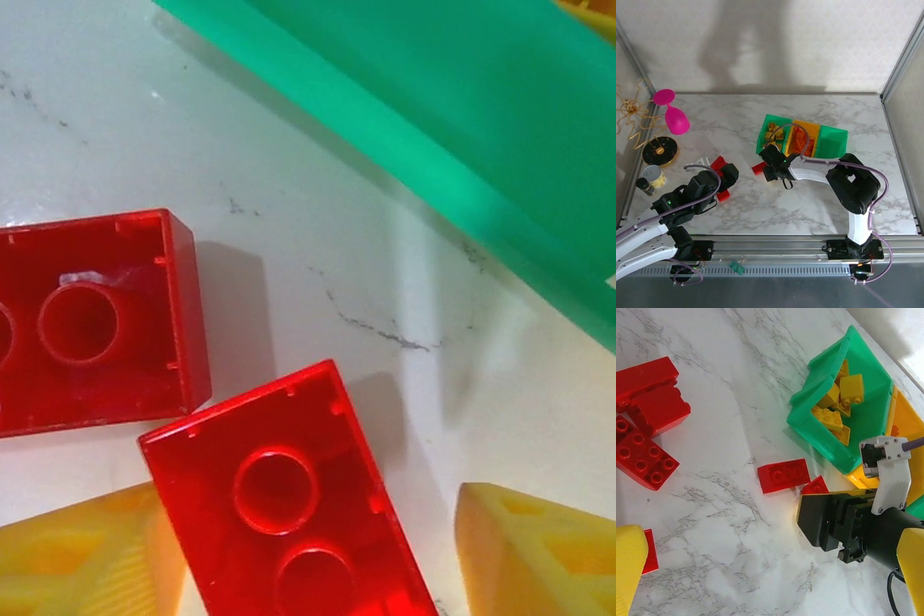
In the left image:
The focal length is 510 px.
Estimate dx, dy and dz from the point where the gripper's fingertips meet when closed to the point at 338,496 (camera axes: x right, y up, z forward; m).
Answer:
(0.001, 0.009, -0.019)

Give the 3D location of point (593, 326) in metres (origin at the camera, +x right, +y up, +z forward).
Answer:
(0.041, -0.003, 0.071)

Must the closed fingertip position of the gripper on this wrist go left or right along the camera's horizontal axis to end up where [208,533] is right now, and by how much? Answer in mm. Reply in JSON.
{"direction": "left", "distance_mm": 18}

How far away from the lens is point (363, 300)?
10.0 centimetres

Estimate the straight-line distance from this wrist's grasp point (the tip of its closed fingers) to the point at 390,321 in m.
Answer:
0.037

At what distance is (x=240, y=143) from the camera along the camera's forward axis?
0.101m

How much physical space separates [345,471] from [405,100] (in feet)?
0.174

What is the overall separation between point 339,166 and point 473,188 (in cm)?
3.9

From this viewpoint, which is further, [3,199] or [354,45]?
[3,199]

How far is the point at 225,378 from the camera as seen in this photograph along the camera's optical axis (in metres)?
0.099

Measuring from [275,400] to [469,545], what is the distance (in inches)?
1.66

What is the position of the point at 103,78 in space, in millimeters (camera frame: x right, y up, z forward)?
(-41, 46, 101)

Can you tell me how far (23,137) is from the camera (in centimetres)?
10.0

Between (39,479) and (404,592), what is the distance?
7.1 centimetres

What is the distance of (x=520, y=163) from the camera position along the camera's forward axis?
6.4 centimetres

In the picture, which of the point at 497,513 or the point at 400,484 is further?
the point at 400,484

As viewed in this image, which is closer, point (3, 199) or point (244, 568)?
point (244, 568)

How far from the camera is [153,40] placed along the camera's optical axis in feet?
0.333

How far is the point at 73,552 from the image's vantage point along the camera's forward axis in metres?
0.073

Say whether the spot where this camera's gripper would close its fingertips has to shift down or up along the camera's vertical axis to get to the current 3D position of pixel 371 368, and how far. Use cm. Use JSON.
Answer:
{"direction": "up", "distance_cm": 2.5}

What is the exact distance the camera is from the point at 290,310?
0.099m

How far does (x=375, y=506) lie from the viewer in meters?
0.074

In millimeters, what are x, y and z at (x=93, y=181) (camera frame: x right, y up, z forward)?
(-42, 25, 100)
